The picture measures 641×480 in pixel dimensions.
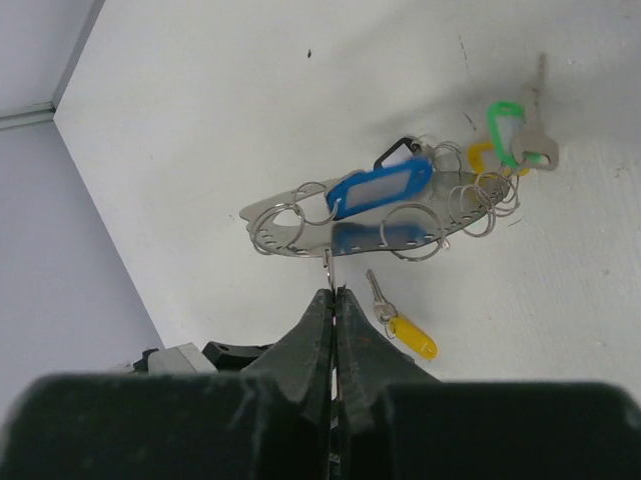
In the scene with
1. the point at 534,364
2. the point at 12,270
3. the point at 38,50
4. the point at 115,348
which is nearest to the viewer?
the point at 534,364

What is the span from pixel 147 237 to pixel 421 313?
0.557m

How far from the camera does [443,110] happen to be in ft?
0.898

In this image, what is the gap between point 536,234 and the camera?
0.855ft

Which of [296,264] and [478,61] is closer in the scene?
[478,61]

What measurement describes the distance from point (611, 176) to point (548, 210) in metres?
0.038

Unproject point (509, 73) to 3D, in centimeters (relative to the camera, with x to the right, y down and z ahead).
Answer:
(10.6, -9.3, 23.8)

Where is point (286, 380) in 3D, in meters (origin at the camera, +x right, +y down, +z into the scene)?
(-0.006, 0.024, 0.073)

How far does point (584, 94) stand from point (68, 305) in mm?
937

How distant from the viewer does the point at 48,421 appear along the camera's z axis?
32 millimetres

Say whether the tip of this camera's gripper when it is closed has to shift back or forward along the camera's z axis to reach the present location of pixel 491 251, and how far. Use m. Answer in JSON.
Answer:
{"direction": "forward", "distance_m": 0.139}

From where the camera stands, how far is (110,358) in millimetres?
908

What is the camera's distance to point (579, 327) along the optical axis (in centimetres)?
26.4

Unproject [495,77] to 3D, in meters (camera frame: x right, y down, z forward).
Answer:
(0.100, -0.093, 0.244)

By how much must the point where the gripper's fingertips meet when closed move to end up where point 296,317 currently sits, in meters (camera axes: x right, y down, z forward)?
(-0.032, 0.071, 0.353)

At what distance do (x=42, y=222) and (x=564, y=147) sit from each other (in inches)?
36.52

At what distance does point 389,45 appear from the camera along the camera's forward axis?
0.285m

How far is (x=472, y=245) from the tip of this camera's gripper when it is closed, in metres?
0.179

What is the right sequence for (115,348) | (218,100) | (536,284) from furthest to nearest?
(115,348)
(218,100)
(536,284)

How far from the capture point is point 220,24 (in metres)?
0.401

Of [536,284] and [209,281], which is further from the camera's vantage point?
[209,281]

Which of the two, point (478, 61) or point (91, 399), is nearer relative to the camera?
point (91, 399)

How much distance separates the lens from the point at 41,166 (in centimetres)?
87.5

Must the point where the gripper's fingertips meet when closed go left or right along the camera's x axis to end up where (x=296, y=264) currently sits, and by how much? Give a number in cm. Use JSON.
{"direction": "left", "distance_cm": 3.0}

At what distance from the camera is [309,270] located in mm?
447

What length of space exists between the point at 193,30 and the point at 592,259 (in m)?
0.408

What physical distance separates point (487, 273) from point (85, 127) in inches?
29.47
